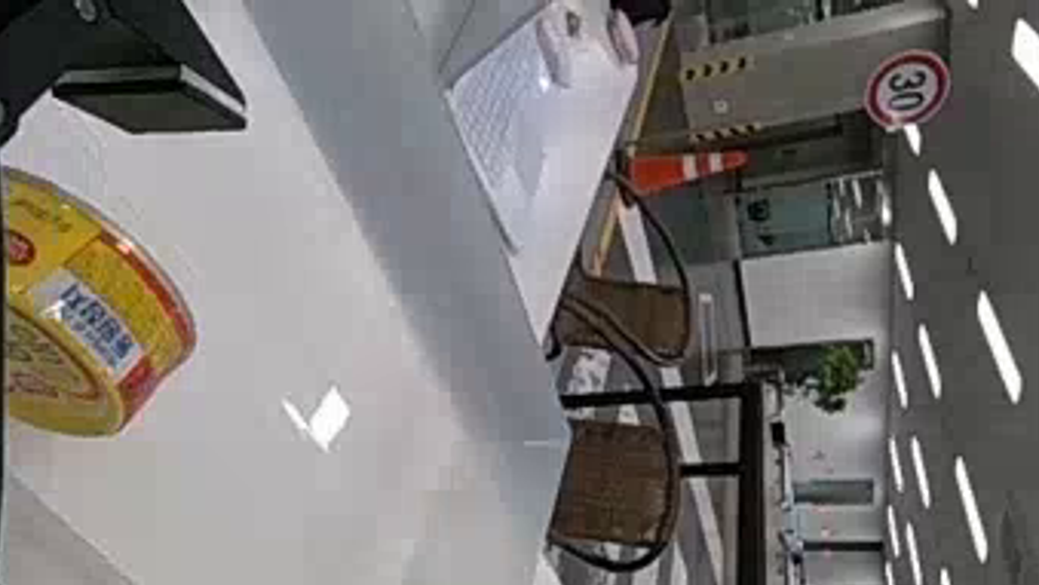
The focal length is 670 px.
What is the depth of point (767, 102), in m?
7.56
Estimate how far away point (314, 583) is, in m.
0.35
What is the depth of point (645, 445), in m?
1.64
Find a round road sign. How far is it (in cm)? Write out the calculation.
Position in the image: (908, 93)
Opposite edges: (907, 53), (907, 124)
Size in the image = 124 - 53 = 71 px
Physical size ≈ 43.5 cm
Depth = focal length · physical size / size in the image = 670 · 43.5 / 71 = 410.5 cm
